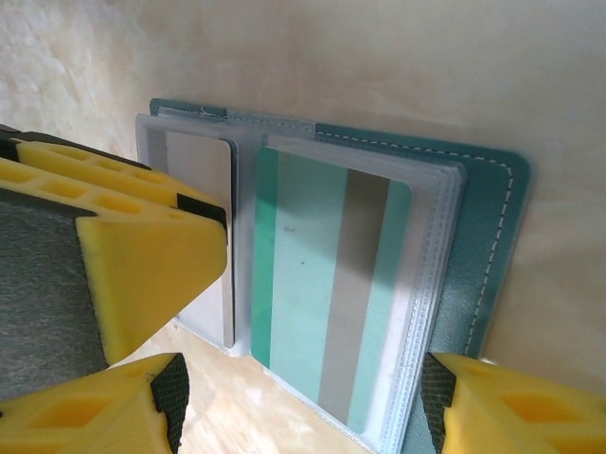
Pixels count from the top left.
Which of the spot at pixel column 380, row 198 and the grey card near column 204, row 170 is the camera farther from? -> The grey card near column 204, row 170 is the farther one.
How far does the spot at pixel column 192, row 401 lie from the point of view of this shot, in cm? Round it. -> It's about 23 cm away.
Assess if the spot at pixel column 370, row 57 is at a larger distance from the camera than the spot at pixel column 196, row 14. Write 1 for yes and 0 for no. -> 0
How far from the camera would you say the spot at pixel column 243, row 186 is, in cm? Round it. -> I'd say 13 cm.
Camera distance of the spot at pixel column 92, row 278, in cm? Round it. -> The depth is 8 cm.
